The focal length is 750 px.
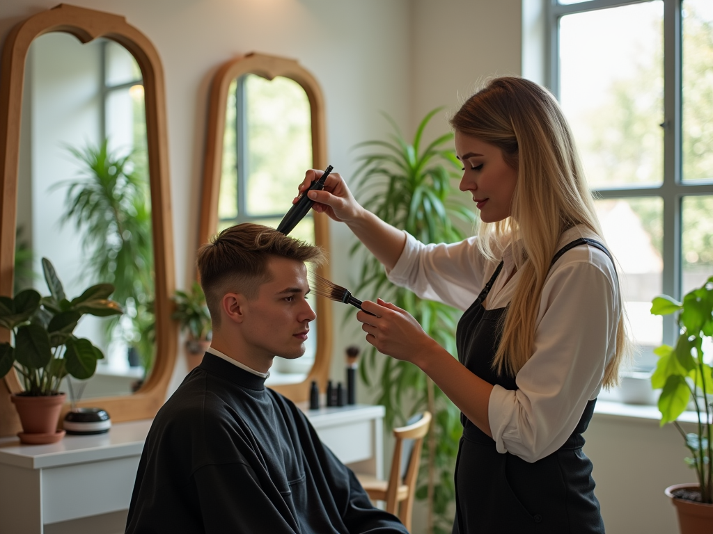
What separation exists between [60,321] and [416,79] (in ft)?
8.20

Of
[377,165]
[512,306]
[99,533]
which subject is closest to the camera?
[512,306]

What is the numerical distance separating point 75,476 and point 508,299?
4.92ft

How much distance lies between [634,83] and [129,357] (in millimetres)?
2723

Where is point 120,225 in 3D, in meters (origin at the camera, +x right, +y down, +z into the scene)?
(-0.94, -0.16, 2.99)

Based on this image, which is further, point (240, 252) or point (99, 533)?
point (99, 533)

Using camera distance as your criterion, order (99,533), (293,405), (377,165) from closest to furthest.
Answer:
(293,405) → (99,533) → (377,165)

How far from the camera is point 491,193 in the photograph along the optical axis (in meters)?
1.70

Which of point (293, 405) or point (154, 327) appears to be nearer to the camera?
point (293, 405)

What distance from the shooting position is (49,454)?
2291 millimetres

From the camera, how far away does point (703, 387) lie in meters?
2.81

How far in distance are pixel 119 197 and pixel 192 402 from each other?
1459mm

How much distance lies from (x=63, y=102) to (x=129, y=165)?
1.12 feet

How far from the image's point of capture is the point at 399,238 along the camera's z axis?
224cm

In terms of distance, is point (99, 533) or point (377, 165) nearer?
point (99, 533)

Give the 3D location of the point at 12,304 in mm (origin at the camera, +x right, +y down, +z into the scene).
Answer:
(-1109, 120, 2422)

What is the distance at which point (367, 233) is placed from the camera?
86.9 inches

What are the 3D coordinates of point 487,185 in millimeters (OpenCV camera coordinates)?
(296, -183, 1696)

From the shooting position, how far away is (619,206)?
12.5 feet

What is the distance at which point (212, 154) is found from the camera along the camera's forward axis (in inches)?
124

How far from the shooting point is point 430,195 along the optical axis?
3.59 meters

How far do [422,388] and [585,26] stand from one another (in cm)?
205

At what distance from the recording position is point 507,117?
5.43 ft
